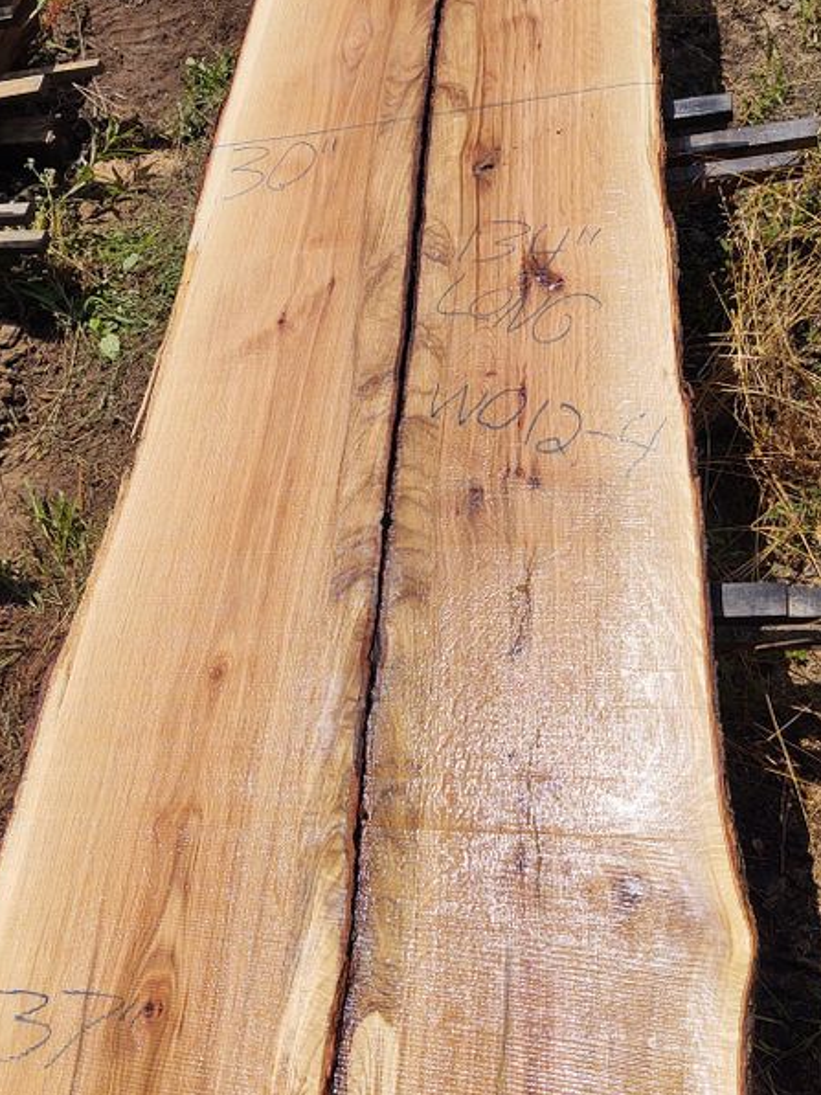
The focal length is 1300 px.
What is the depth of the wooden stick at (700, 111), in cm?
277.0
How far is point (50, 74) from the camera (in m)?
3.90
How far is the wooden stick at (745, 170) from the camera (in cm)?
278.3
